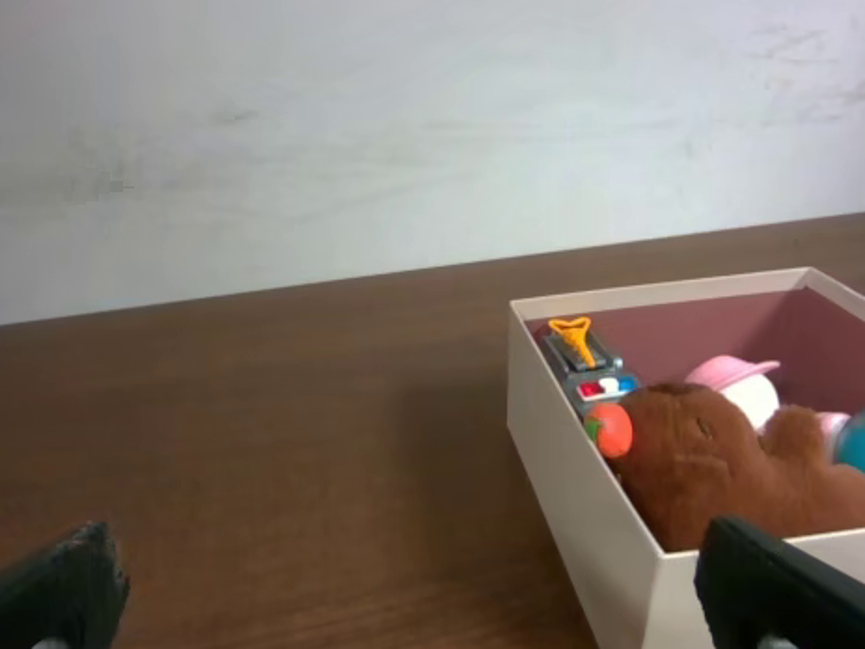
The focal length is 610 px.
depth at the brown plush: 25.0 cm.
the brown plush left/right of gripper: Right.
